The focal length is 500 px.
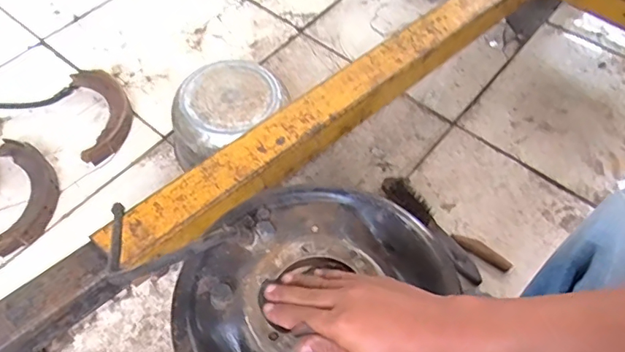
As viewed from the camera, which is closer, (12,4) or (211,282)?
(211,282)

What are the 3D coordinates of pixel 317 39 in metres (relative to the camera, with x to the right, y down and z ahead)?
(0.012, -0.303, 1.104)

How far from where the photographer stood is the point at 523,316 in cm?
35.3

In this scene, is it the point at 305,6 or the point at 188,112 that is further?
the point at 305,6

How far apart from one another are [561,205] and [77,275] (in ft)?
2.608

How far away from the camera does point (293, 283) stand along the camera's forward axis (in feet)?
1.464

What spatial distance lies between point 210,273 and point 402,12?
2.792 feet

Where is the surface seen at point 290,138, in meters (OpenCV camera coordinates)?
(-0.034, -0.057, 0.753)

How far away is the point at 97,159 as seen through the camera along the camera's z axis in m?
0.907

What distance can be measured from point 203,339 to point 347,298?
148 millimetres

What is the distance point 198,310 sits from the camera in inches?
18.33

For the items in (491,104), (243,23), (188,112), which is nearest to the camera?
(188,112)

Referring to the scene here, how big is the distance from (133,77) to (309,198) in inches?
25.00

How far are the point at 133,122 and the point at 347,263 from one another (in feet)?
2.007

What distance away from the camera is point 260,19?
1127 millimetres

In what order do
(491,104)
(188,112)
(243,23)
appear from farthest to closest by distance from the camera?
1. (243,23)
2. (491,104)
3. (188,112)

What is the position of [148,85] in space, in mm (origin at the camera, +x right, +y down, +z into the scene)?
(-334, -185, 1013)

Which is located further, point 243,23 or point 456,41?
point 243,23

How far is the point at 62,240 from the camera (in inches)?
32.82

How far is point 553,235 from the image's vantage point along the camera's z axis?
852 mm

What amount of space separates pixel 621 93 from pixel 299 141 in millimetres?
721

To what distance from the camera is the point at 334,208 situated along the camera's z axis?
55.1 cm

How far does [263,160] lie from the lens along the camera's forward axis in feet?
2.391
